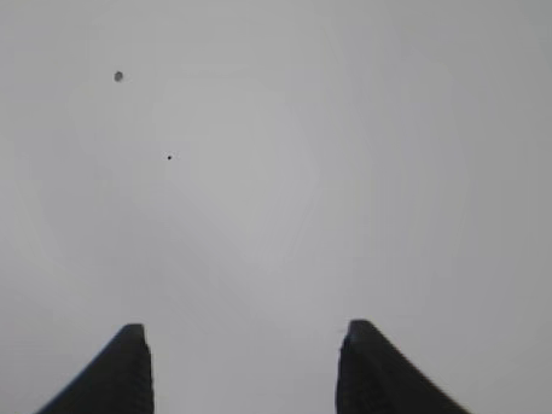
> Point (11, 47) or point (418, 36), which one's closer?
point (11, 47)
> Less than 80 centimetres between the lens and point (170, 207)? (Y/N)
Y
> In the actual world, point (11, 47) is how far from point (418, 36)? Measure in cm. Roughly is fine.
27 centimetres
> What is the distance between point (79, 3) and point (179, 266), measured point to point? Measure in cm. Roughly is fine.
17 centimetres
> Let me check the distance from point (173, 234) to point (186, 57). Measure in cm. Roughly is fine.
11 centimetres
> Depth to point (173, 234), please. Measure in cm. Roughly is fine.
36 centimetres
